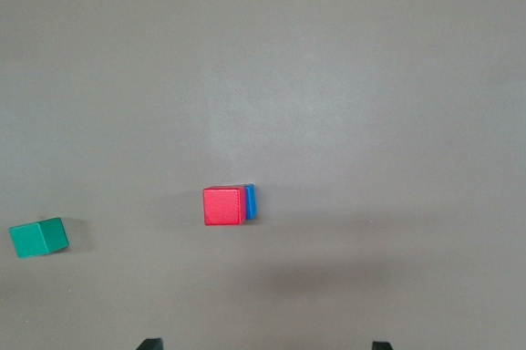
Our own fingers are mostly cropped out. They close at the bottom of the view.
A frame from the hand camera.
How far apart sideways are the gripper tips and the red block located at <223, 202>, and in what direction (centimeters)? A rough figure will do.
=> About 8 centimeters to the left, I think.
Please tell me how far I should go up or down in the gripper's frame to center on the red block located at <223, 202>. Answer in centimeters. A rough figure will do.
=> It's 5 centimeters up in the gripper's frame.
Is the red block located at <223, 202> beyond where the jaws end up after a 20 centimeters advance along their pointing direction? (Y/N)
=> Y.
